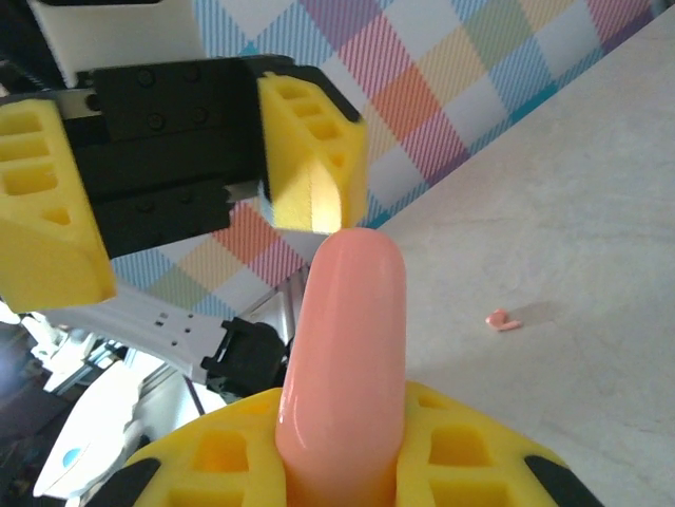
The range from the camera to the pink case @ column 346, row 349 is 6.8 centimetres.
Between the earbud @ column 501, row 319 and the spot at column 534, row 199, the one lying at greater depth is the spot at column 534, row 199.
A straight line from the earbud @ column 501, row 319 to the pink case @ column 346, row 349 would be 38.5 centimetres long.
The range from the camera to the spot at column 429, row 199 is 65.8 centimetres.
